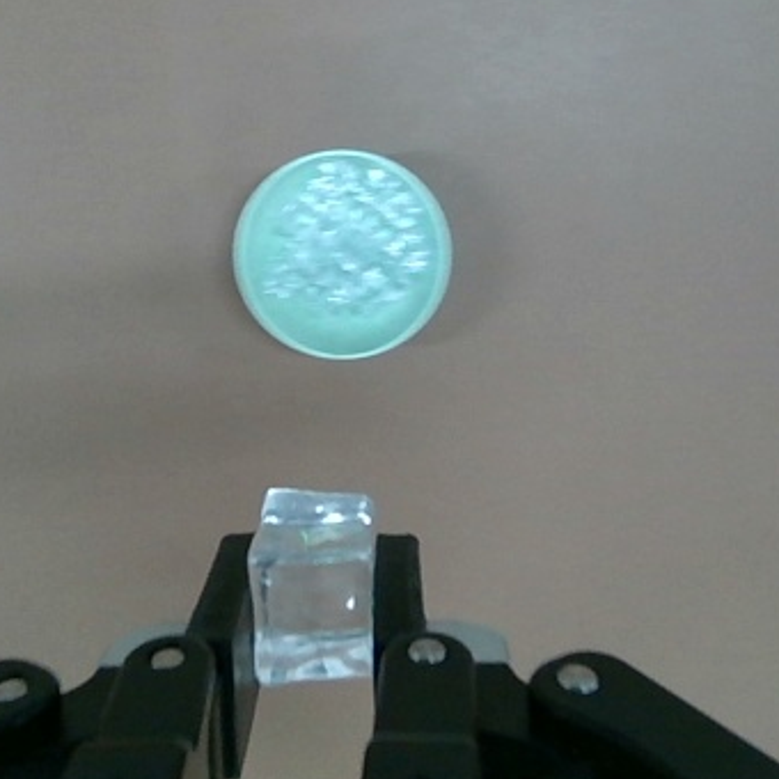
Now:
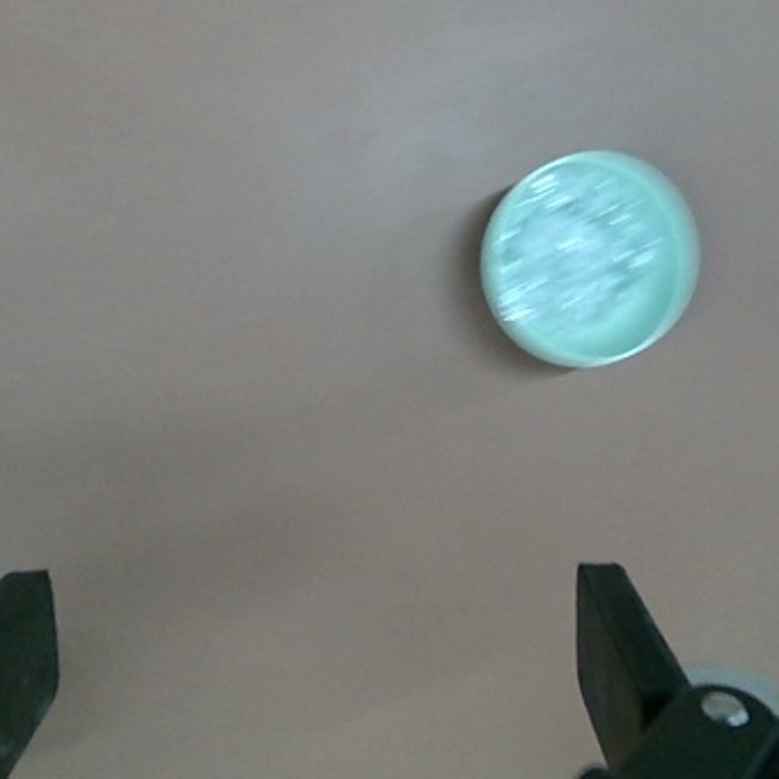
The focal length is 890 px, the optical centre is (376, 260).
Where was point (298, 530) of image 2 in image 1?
[32, 427]
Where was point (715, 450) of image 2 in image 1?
[445, 468]
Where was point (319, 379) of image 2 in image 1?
[78, 297]
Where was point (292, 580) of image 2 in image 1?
[17, 470]
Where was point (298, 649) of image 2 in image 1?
[11, 530]
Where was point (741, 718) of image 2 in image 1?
on the gripper
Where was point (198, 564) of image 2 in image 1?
out of view
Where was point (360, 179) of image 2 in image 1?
[156, 120]
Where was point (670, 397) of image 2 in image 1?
[412, 406]
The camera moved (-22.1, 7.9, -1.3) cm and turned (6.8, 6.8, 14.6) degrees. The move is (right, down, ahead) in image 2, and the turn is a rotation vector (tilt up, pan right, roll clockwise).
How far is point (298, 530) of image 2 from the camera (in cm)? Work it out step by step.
Match in image 1: (32, 427)
Lens distortion: small
Without the rotation = (32, 427) rotated by (-6.8, -6.8, -14.6) degrees = (-37, 655)
Shift in x = -37 - 298 = -335 px
Pixels from centre = -37 - 376 = -413 px
Depth = (focal length × move right - pixels from centre × move ahead) / shift = (890 × (-22.1) - (-413) × (-1.3)) / (-335) = (-19669 - 536.9) / (-335) = -20205.9 / (-335) = 60.3 cm
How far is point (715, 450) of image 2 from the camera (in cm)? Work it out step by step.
Match in image 1: (445, 468)
Lens distortion: small
Without the rotation = (445, 468) rotated by (-6.8, -6.8, -14.6) degrees = (406, 569)
Shift in x = 406 - 715 = -309 px
Pixels from centre = 406 - 376 = 30 px
Depth = (focal length × move right - pixels from centre × move ahead) / shift = (890 × (-22.1) - 30 × (-1.3)) / (-309) = (-19669 - (-39)) / (-309) = -19630 / (-309) = 63.5 cm
